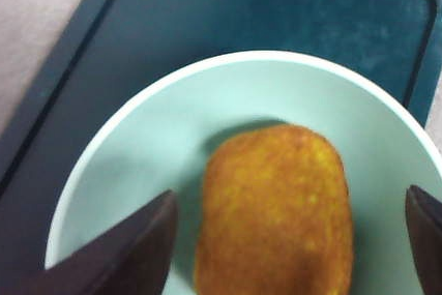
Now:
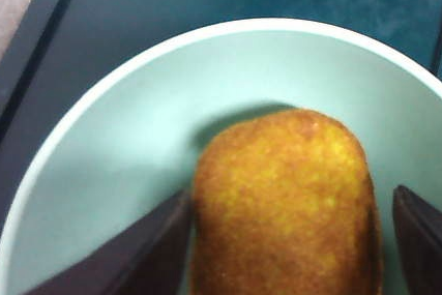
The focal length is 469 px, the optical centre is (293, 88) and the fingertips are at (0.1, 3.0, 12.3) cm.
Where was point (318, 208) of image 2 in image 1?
[303, 204]
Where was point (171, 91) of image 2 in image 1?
[190, 105]
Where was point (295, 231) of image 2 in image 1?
[284, 221]
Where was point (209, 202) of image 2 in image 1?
[216, 195]
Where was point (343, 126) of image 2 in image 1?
[326, 140]
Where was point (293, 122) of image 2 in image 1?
[286, 135]
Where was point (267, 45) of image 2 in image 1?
[272, 72]
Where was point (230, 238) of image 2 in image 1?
[232, 224]
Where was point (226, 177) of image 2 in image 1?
[230, 176]
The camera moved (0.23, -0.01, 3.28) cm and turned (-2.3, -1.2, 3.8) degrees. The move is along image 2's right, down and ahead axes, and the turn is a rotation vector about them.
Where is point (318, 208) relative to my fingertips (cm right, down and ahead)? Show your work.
Match in image 1: (303, 204)
Lens distortion: small
Without the rotation = (303, 204) rotated by (2.3, 1.2, -3.8) degrees = (320, 183)
Disparity in y = 183 - 208 = -25 px
Pixels from centre = 183 - 88 = 95 px
Depth = (focal length * move down - pixels from centre * move ahead) / disparity = (469 * (-0.01) - 95 * 3.28) / (-25) = (-4.69 - 311.6) / (-25) = -316.29 / (-25) = 12.7 cm
Right of the camera = (x - centre x) * depth / focal length = (318 - 293) * 12.7 / 469 = 0.7 cm
Down from the camera = (y - centre y) * depth / focal length = (208 - 88) * 12.7 / 469 = 3.2 cm
Offset = (right, down, depth) - fingertips = (0.7, 3.2, 12.7) - (0.1, 3.0, 12.3) = (0.6, 0.2, 0.4) cm
If I closed now, would that point be between the fingertips? yes
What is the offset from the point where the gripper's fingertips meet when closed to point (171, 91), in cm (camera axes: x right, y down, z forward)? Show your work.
Match in image 1: (190, 105)
Lens distortion: small
Without the rotation = (190, 105) rotated by (2.3, 1.2, -3.8) degrees = (201, 93)
Disparity in x = 201 - 171 = 30 px
Pixels from centre = 201 - 293 = -92 px
Depth = (focal length * move right - pixels from centre * move ahead) / disparity = (469 * 0.23 - (-92) * 3.28) / 30 = (107.87 - (-301.76)) / 30 = 409.63 / 30 = 13.7 cm
Right of the camera = (x - centre x) * depth / focal length = (171 - 293) * 13.7 / 469 = -3.6 cm
Down from the camera = (y - centre y) * depth / focal length = (91 - 88) * 13.7 / 469 = 0.1 cm
Offset = (right, down, depth) - fingertips = (-3.6, 0.1, 13.7) - (0.1, 3.0, 12.3) = (-3.7, -2.9, 1.4) cm
If I closed now, would that point be between the fingertips? no
